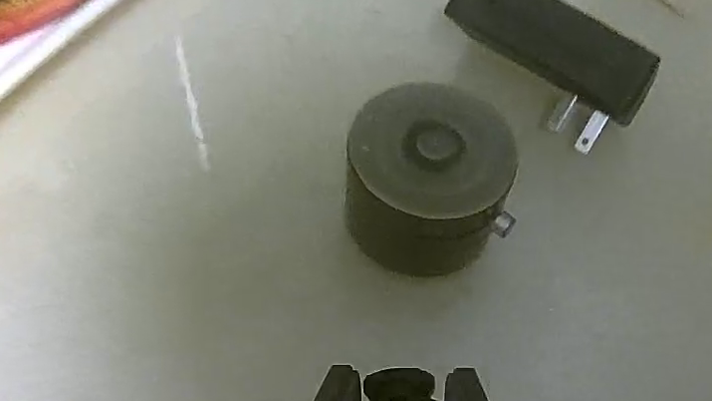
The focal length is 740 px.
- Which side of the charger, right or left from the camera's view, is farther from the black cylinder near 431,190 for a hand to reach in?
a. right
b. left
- a
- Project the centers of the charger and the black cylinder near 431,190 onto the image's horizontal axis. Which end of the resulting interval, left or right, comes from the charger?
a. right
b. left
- a
